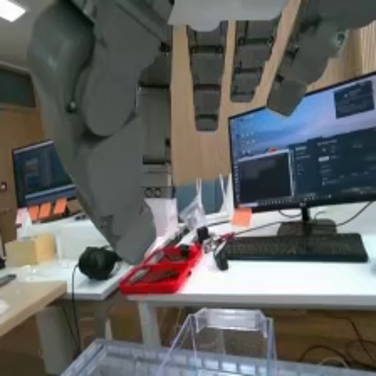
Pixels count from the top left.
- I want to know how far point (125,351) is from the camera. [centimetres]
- 36.8 centimetres
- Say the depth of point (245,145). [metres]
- 0.986 metres
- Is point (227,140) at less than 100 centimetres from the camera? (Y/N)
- N
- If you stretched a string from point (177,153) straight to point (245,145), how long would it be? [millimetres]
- 2072 millimetres
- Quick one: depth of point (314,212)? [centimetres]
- 105.7 centimetres
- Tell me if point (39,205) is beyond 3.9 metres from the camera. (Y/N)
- N
